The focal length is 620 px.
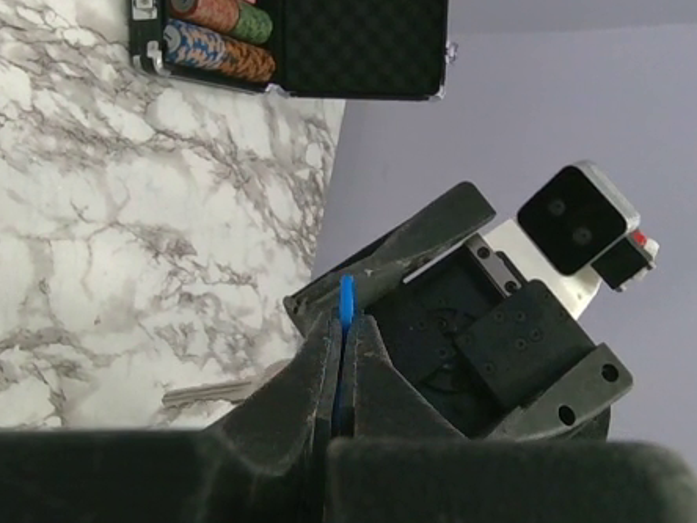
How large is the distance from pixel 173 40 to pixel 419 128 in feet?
1.787

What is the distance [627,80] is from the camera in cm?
93.6

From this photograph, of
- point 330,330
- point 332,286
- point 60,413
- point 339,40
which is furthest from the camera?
point 339,40

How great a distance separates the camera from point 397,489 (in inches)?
1.28

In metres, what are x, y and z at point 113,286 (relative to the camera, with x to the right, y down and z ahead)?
(-0.219, 0.023, 0.582)

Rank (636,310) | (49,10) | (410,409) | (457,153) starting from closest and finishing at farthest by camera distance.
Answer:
(410,409), (49,10), (636,310), (457,153)

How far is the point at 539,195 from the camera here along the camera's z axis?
0.946 feet

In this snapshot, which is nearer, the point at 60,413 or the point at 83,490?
the point at 83,490

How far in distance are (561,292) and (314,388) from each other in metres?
0.211

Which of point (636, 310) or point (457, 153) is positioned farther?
point (457, 153)

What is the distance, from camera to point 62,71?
507mm

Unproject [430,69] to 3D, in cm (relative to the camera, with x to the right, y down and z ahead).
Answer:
(10.2, -23.5, 74.8)

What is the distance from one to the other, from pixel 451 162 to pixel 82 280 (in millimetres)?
632

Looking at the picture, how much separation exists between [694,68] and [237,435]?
3.396ft

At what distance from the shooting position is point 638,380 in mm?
826

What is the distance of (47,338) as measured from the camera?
51.8 cm

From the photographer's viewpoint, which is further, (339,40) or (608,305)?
(608,305)

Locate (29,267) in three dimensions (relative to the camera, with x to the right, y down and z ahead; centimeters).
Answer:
(-25.3, 0.5, 49.6)

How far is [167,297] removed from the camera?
2.152 feet

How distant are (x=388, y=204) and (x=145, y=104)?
498 mm

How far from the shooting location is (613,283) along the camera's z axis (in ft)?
0.912

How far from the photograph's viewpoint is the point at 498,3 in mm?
959

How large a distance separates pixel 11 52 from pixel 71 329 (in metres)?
0.228
